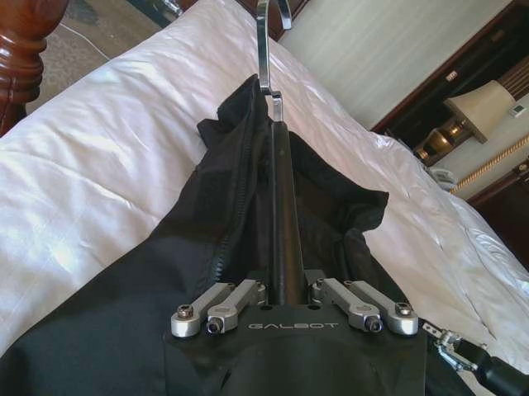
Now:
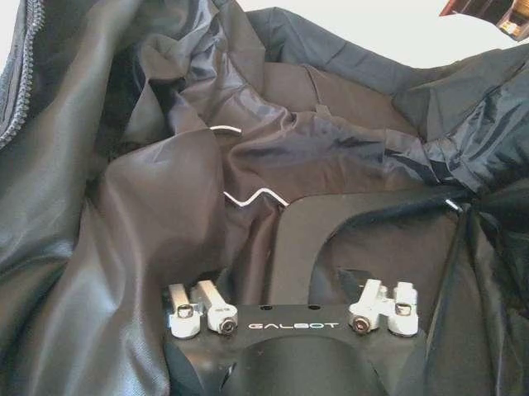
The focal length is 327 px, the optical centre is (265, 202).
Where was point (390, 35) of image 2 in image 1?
[346, 147]
